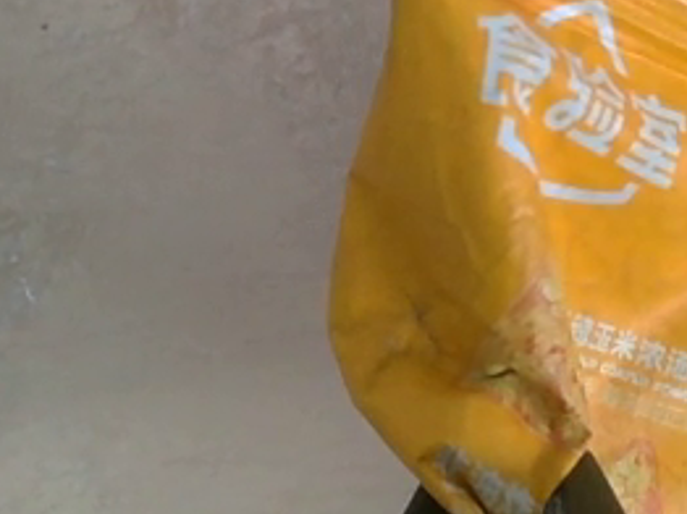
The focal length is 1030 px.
The z-distance from the camera to the surface at <683, 51> is 9.5cm.
As far as I can tell, the surface at <609, 245> is 9.4cm from the camera.
In the comparison between the surface at <669, 250> and the surface at <203, 334>, the closer to the camera is the surface at <669, 250>.
The actual distance between the surface at <245, 187> and the surface at <533, 436> is close to 33.0cm.
Of the surface at <245, 187> and the surface at <575, 266>, the one with the larger depth is the surface at <245, 187>.
Going straight from the surface at <669, 250> to the surface at <683, 51> covers 2.0cm.
In this image, the depth of the surface at <533, 436> is roughly 8.4cm.
